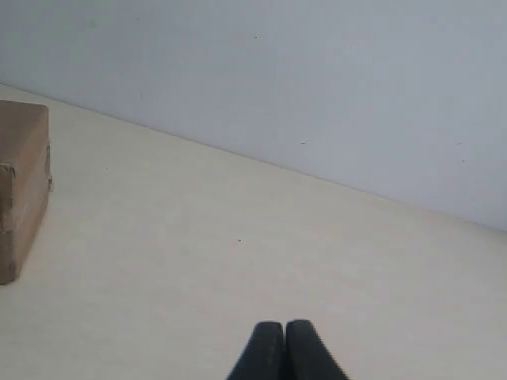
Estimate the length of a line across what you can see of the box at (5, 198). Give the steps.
Physical span ≈ 15.3 cm
Edges: (5, 100), (5, 283)
Span in pixels = 283 − 100 = 183 px
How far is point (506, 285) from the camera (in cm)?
55.2
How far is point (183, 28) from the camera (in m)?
0.632
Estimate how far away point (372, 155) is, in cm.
65.1
